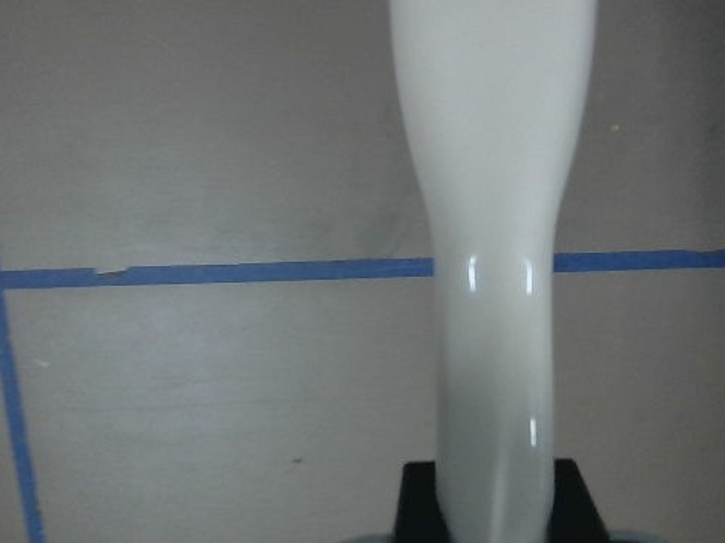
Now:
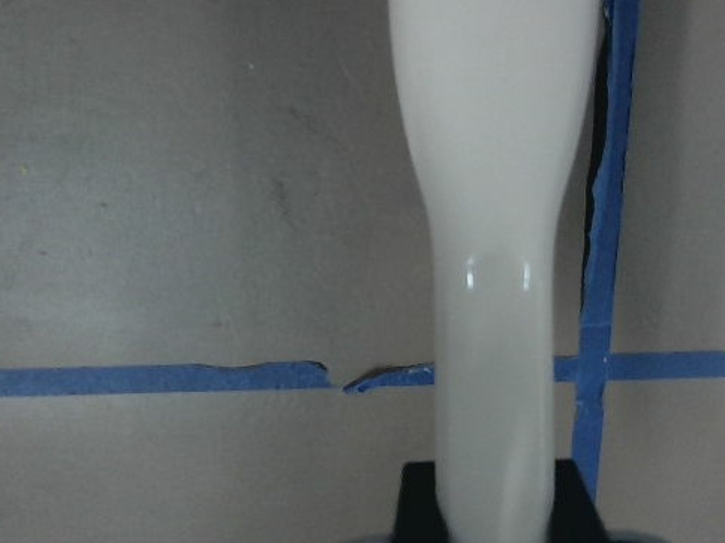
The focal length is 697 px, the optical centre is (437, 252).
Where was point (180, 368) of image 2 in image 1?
[673, 253]
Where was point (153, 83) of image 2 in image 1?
[694, 79]
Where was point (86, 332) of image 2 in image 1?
[622, 229]
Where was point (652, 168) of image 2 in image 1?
out of view
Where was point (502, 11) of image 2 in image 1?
out of view
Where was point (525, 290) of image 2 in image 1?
moved
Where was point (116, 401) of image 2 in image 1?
[629, 275]
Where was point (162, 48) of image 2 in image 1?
[703, 60]
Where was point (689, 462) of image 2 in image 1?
out of view
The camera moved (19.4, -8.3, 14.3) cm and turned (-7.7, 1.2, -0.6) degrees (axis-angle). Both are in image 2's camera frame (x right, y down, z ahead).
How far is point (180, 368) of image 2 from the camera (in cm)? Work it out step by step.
Same point in image 1: (673, 253)
Lens distortion: small
Corrected for the turn = (673, 253) rotated by (7.7, -1.2, 0.6) degrees = (659, 162)
Disparity in x = 659 - 180 = 479 px
Pixels from centre = 659 - 437 = 222 px
Depth = (focal length × move right - pixels from centre × move ahead) / disparity = (697 × 19.4 - 222 × 14.3) / 479 = (13521.8 - 3174.6) / 479 = 10347.2 / 479 = 21.6 cm
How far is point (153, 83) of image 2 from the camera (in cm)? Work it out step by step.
Same point in image 1: (694, 79)
Lens distortion: small
Corrected for the turn = (694, 79) rotated by (7.7, -1.2, 0.6) degrees = (691, -20)
Disparity in x = 691 - 153 = 538 px
Pixels from centre = 691 - 437 = 254 px
Depth = (focal length × move right - pixels from centre × move ahead) / disparity = (697 × 19.4 - 254 × 14.3) / 538 = (13521.8 - 3632.2) / 538 = 9889.6 / 538 = 18.4 cm
